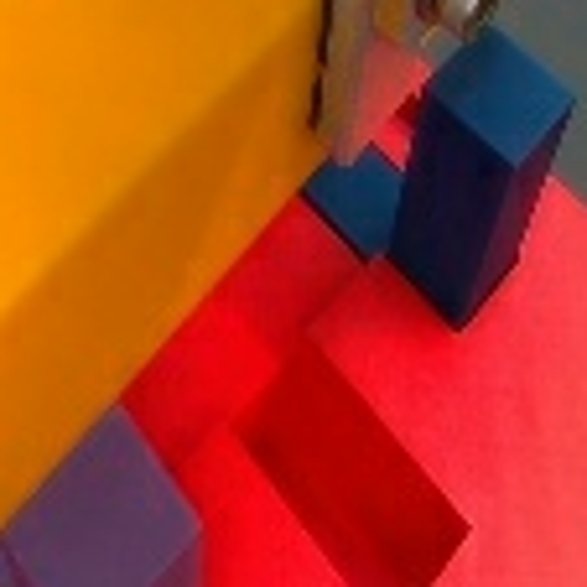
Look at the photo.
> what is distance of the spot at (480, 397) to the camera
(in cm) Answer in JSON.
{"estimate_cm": 24.6}
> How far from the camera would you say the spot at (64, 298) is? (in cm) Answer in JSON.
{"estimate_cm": 9.9}
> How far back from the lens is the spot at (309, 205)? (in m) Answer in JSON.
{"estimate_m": 0.287}
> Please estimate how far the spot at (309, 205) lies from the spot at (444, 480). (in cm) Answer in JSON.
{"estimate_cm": 8.9}
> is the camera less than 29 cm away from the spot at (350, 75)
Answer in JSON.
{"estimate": true}
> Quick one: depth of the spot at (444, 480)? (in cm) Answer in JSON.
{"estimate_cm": 23.3}
